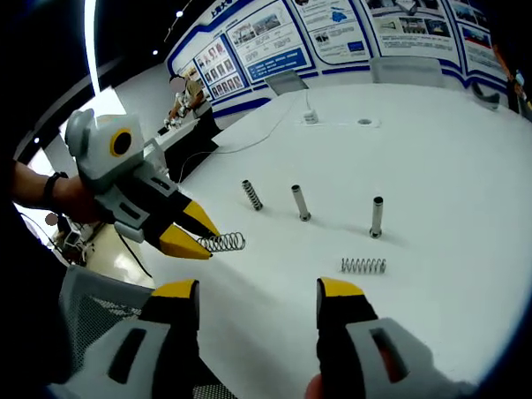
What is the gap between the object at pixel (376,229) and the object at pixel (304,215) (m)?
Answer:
0.091m
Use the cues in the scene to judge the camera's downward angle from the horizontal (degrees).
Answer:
37°
